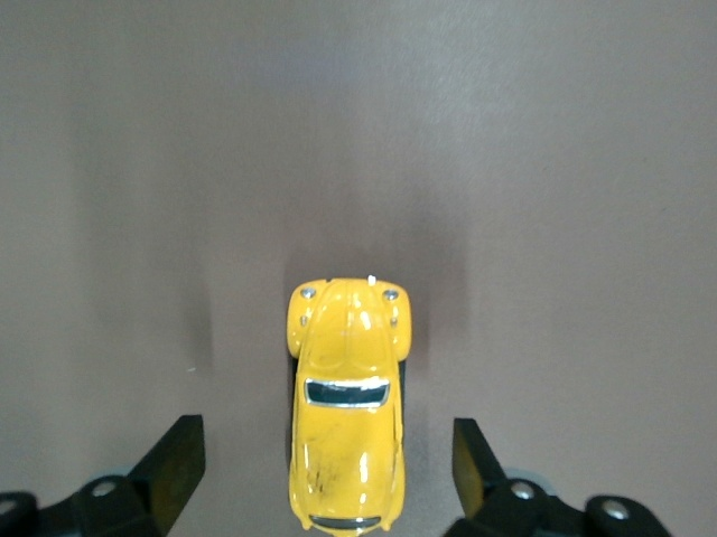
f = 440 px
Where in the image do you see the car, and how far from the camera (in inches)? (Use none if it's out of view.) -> (344,414), 5.8 inches
